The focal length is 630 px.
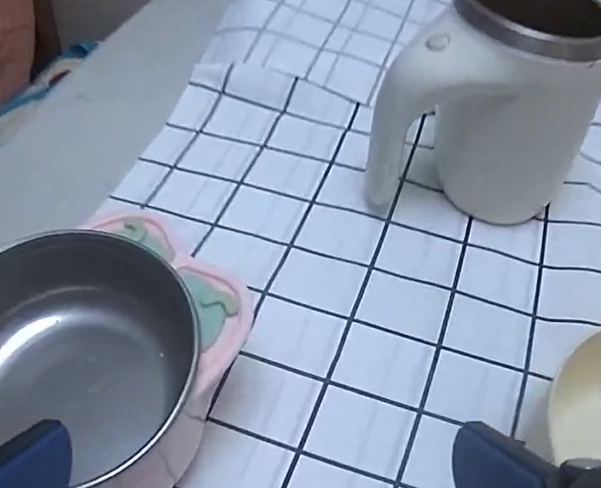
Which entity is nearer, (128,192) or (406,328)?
(406,328)

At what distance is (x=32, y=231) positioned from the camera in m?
0.360

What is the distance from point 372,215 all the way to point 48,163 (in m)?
0.215

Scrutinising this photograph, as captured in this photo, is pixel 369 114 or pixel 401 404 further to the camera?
pixel 369 114

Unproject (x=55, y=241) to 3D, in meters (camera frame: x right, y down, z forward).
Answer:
(-0.106, -0.002, 0.262)

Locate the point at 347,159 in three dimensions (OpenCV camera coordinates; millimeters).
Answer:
(30, -54, 401)

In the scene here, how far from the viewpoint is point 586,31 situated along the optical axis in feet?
0.980

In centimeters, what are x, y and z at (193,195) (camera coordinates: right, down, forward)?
(-6.4, -2.9, 37.8)

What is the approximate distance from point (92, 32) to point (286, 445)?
3.091 feet

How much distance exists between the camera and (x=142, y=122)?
0.427 m

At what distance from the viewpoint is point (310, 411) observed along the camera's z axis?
11.22 inches

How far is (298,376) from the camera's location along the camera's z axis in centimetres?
29.7

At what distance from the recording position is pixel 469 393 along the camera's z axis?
29.1 cm

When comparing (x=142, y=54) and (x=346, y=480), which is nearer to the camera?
(x=346, y=480)

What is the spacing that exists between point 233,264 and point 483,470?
240 millimetres

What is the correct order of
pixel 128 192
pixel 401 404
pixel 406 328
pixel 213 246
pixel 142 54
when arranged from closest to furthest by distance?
pixel 401 404, pixel 406 328, pixel 213 246, pixel 128 192, pixel 142 54

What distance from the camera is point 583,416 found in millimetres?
266

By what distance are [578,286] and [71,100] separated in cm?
37.2

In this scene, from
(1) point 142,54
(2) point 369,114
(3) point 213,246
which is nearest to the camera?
(3) point 213,246

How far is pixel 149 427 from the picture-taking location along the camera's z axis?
0.244 m

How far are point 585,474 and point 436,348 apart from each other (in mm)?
222

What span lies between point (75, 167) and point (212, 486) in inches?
9.25

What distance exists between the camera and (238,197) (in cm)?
37.8
